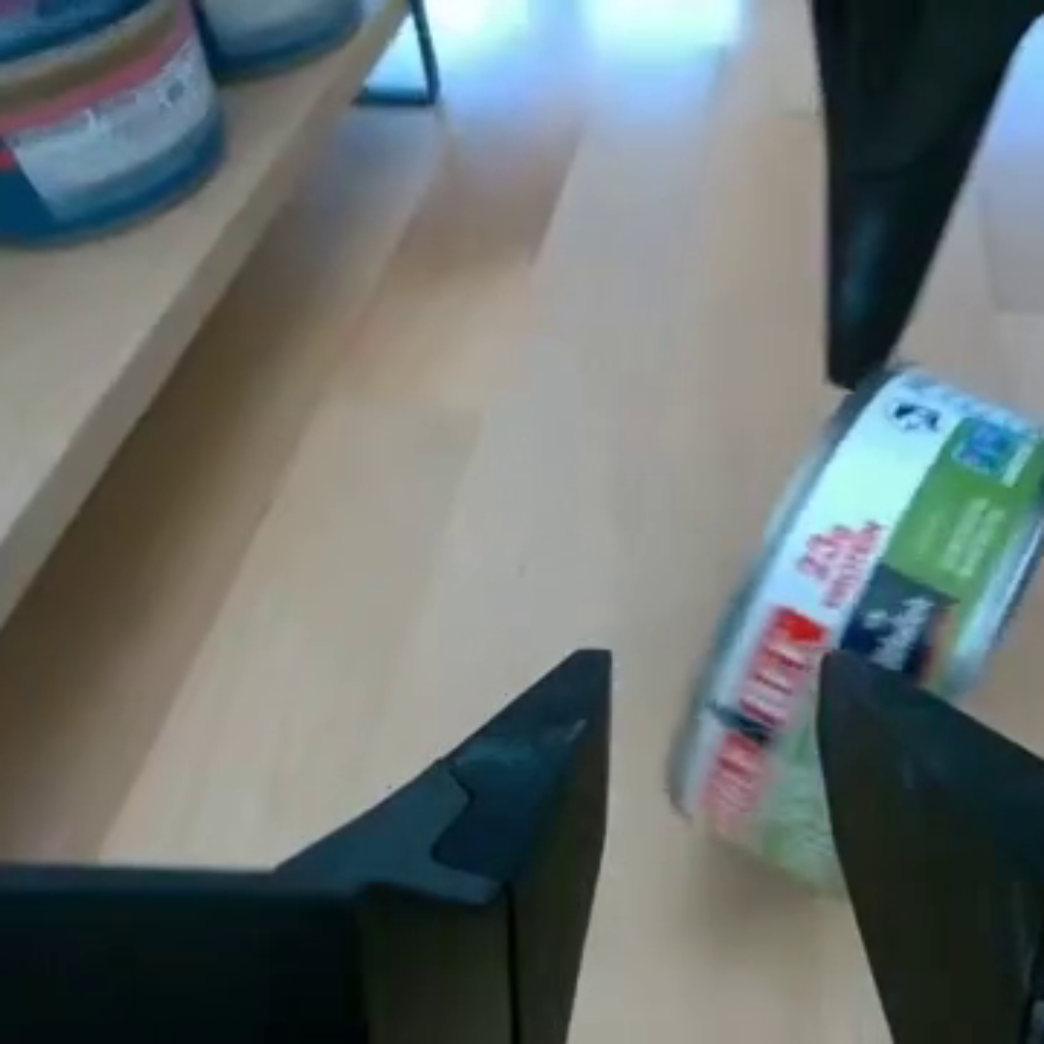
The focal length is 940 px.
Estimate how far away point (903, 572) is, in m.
0.117
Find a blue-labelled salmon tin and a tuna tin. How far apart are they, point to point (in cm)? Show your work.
Blue-labelled salmon tin: pixel (53, 143), depth ≈ 20.5 cm
Tuna tin: pixel (929, 494), depth ≈ 11.9 cm
Offset in the image plane ≈ 18.4 cm
Depth offset = 20.5 − 11.9 = 8.6 cm
Straight-line distance = √(offset in the image plane² + depth offset²) = √(18.4² + 8.6²) = 20.3 cm
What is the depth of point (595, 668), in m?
0.099
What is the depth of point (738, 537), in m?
0.216
